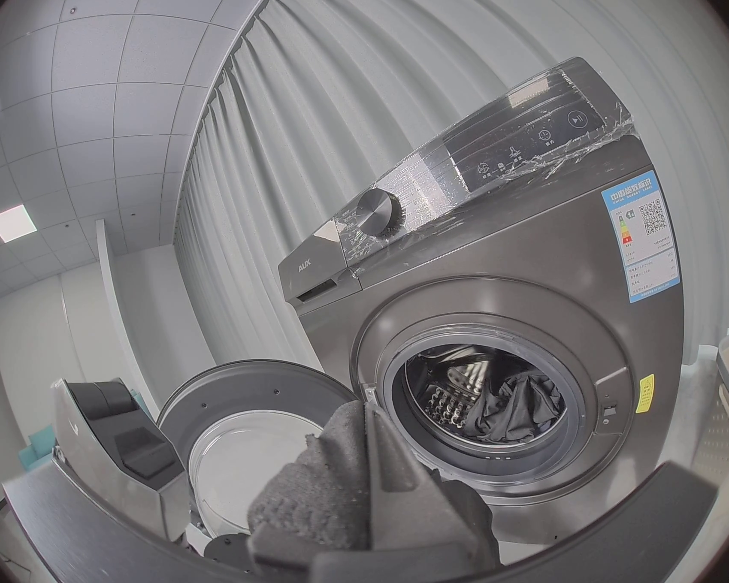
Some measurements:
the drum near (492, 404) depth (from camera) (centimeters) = 39.2
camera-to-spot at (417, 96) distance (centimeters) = 59.1
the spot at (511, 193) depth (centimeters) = 17.6
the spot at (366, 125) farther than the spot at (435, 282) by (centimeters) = 44.9
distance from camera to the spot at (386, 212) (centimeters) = 25.0
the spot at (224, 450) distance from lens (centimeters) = 28.9
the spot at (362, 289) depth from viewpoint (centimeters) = 32.9
